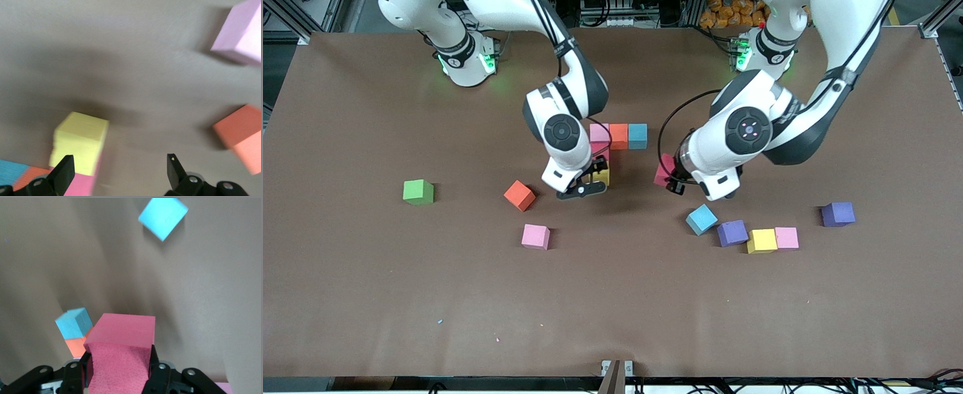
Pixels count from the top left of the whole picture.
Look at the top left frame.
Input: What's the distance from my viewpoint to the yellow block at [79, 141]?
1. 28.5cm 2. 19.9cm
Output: 2. 19.9cm
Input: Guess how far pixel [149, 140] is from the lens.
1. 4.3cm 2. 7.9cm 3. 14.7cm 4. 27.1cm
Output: 4. 27.1cm
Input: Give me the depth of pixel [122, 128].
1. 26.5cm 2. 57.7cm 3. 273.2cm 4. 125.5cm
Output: 1. 26.5cm
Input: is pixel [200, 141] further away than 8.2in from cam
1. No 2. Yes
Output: 2. Yes
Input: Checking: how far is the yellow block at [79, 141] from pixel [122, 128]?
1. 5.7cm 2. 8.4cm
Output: 2. 8.4cm
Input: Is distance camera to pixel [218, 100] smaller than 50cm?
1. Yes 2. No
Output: 1. Yes
